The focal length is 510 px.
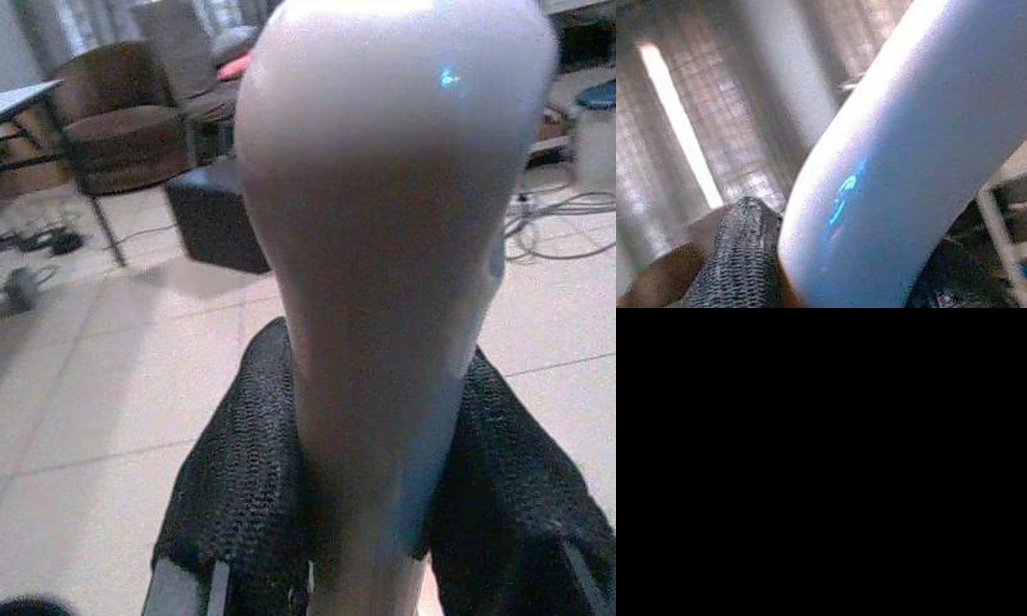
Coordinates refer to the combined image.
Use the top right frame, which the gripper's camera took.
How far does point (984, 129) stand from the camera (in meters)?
0.070

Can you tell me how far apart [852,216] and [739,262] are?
0.056 ft

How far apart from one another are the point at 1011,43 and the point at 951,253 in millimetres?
30

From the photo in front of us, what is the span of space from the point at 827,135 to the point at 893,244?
19mm

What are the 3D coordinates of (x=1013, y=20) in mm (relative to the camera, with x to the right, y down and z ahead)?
(25, -17, 69)

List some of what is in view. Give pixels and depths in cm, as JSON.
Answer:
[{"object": "dustpan handle", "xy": [947, 129], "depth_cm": 6.8}]

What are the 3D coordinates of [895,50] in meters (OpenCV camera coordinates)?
(0.010, -0.014, 0.073)

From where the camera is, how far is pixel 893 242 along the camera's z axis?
0.068 metres

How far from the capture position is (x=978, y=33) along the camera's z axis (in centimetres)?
6.9

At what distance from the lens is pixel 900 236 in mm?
68

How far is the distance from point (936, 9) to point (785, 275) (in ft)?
0.138

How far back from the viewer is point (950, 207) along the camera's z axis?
2.75 inches

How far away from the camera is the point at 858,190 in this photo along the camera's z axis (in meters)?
0.068

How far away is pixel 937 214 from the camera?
0.227ft

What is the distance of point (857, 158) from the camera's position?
6.9 cm
